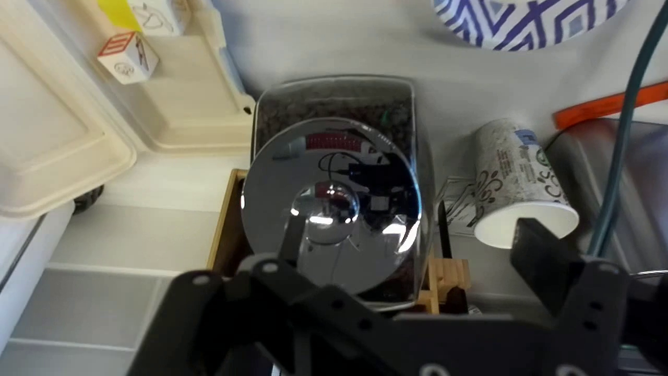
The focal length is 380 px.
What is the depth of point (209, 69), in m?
0.367
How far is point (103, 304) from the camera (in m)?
0.533
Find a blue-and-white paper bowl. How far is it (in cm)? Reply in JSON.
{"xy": [504, 25], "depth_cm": 28.6}
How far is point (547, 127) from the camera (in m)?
0.403
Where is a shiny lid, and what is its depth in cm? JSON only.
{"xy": [330, 174], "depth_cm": 26.7}
